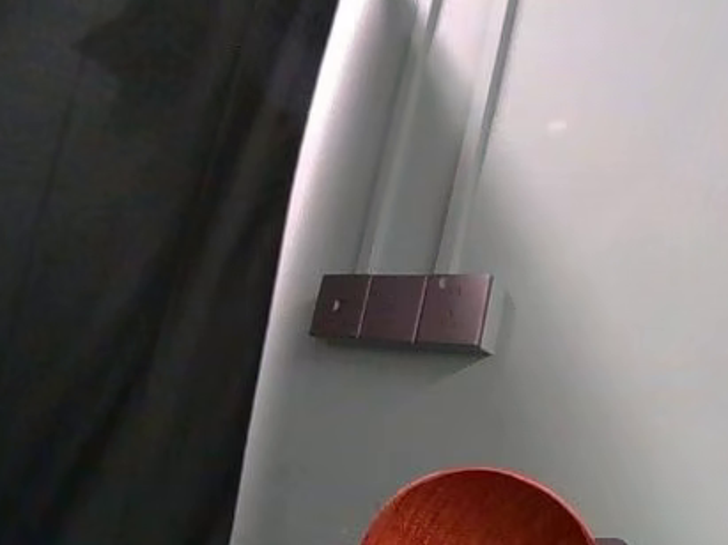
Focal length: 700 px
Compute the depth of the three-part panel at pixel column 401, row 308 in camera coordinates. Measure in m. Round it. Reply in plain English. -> In this image, the depth of the three-part panel at pixel column 401, row 308 is roughly 0.85 m.
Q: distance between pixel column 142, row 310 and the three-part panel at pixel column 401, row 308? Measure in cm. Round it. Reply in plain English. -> From pixel column 142, row 310 to the three-part panel at pixel column 401, row 308 it is 33 cm.
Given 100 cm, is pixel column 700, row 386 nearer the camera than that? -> Yes.
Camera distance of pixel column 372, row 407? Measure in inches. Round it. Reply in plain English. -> Pixel column 372, row 407 has a depth from the camera of 35 in.
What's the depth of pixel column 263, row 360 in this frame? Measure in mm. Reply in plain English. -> Pixel column 263, row 360 appears at a camera distance of 935 mm.
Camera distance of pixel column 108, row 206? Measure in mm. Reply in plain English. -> In camera coordinates, pixel column 108, row 206 has a depth of 875 mm.
